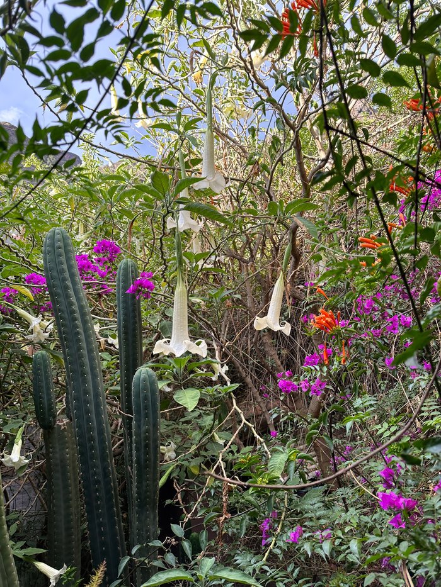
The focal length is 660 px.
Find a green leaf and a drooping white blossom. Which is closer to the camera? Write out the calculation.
Green leaf: pixel (234, 576), depth ~ 154.0 cm
Drooping white blossom: pixel (209, 153), depth ~ 180.5 cm
Comparison: 154.0 < 180.5
Closer: green leaf
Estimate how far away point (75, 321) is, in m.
2.07
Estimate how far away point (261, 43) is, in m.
1.21
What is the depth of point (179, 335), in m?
1.81
